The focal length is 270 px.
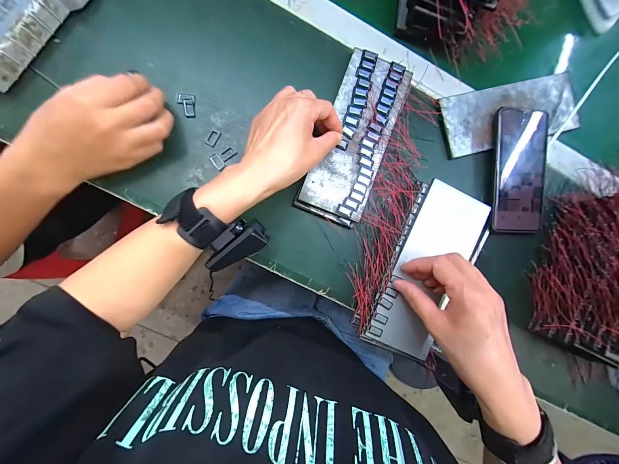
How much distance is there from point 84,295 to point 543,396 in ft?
1.906

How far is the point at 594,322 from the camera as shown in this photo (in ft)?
0.978

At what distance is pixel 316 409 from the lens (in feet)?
0.776

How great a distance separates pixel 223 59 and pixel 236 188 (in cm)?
19.5

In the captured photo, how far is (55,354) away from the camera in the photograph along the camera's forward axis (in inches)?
7.78

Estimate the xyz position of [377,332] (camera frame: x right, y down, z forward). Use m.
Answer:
(0.078, 0.115, 0.305)

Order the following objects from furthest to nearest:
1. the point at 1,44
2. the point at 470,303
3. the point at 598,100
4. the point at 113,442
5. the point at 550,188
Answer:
1. the point at 598,100
2. the point at 550,188
3. the point at 1,44
4. the point at 470,303
5. the point at 113,442

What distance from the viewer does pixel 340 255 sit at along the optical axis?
34.6 centimetres

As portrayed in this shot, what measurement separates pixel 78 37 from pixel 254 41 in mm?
202

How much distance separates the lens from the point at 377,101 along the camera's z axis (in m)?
0.331

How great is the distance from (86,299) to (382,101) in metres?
0.373

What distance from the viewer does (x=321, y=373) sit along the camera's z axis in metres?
0.280

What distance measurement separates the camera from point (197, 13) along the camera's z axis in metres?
0.323

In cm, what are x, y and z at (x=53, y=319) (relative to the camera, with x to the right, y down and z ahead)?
(-21.1, 7.2, 22.0)

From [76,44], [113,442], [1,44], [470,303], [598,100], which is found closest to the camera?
[113,442]

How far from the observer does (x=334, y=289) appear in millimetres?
344

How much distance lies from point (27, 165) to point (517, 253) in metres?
0.582

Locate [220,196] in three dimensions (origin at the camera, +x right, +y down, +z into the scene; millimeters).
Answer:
(-81, -32, 244)

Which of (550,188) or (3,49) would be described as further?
(550,188)

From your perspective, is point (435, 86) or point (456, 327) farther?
point (435, 86)

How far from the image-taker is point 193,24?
324 millimetres

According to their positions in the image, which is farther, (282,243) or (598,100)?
(598,100)

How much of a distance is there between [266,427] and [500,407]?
0.198m
